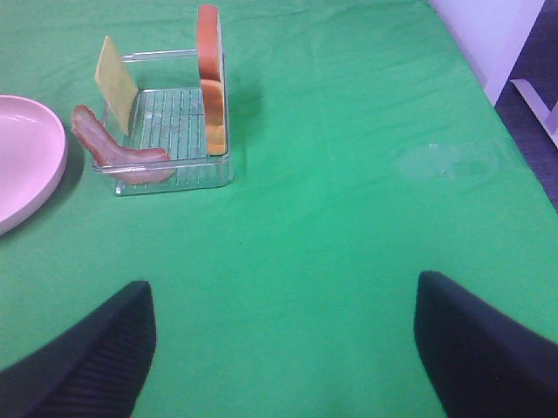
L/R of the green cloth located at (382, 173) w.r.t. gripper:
right
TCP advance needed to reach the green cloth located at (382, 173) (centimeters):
34.1
